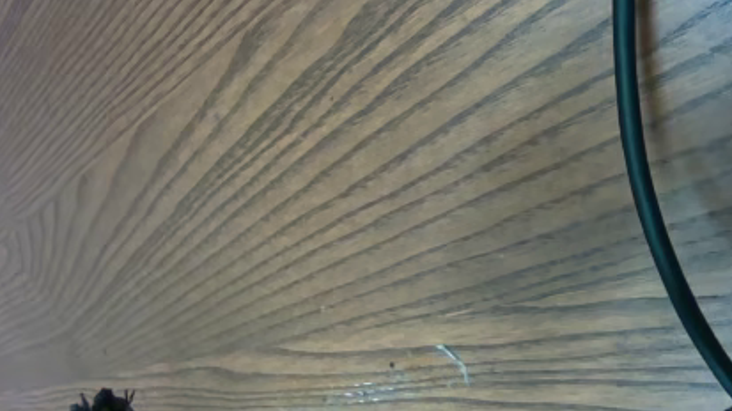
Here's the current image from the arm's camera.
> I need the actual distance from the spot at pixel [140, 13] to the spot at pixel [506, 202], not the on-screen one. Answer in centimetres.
17.7 cm
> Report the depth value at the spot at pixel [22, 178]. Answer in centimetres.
40.2 cm
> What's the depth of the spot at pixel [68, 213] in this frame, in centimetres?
37.4 cm
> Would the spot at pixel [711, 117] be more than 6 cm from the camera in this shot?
Yes
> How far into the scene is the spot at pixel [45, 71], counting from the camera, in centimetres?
32.8 cm
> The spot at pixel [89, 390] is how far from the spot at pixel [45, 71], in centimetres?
26.4 cm
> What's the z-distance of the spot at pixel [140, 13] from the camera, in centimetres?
25.2 cm
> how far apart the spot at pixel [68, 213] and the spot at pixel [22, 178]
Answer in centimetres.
5.5 cm
